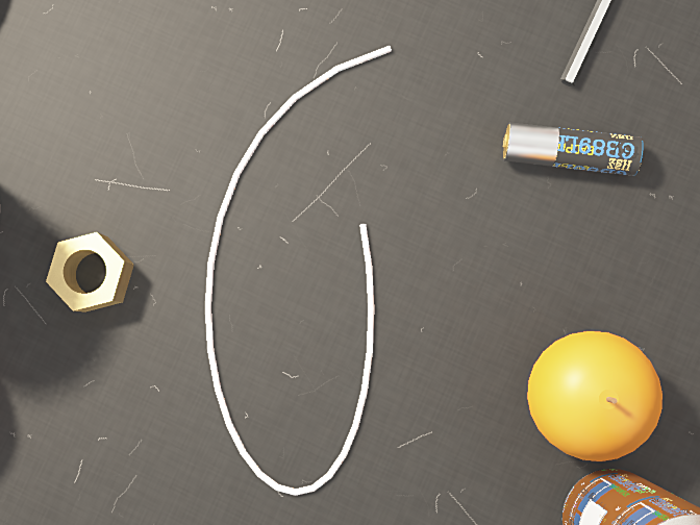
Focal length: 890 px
Q1. How far into the scene is the nut at <70, 263>, counting from the camera? Answer in a sentence.
A1. The nut at <70, 263> sits about 488 mm away.

Q2. What distance is the battery at <573, 149> from the camera at? Tell me briefly.
A2. Close to 477 mm.

Q3. How far is the surface at <625, 415> from me, looking through this camera? Tell me briefly.
A3. Roughly 427 mm from the viewpoint.

Q4. Give the 3D distance separating the battery at <573, 149> and the nut at <70, 263>. Tell me briefly.
A4. About 279 mm, straight-line.

Q5. Quick one: depth of the surface at <253, 211>? Tell me briefly.
A5. Estimated at 500 mm.

